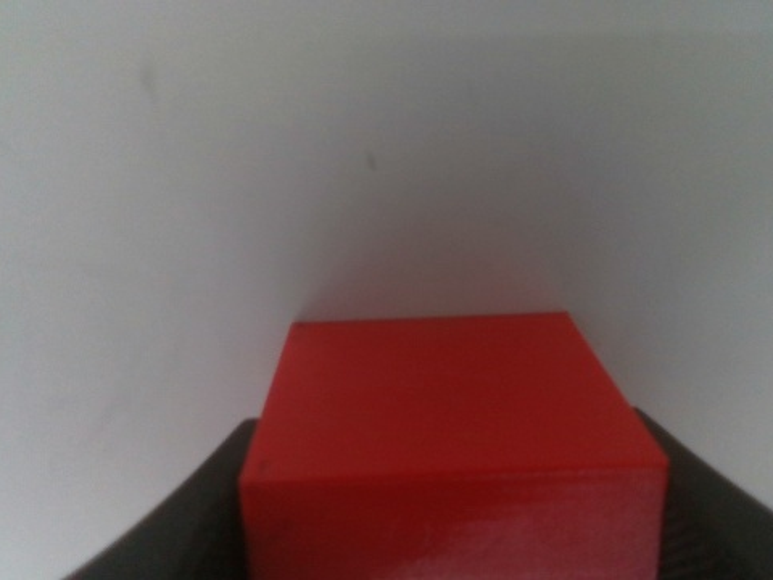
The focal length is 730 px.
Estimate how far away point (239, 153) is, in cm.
11.9
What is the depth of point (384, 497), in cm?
8.7
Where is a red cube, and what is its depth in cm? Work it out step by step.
Position in the image: (458, 459)
Opposite edges: (252, 446), (656, 446)
Span in the image = 656 − 252 = 404 px
Actual span ≈ 5.3 cm
Distance = focal length × actual span ÷ span in the image = 730 × 5.3 ÷ 404 = 9.6 cm
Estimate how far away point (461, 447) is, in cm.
9.3
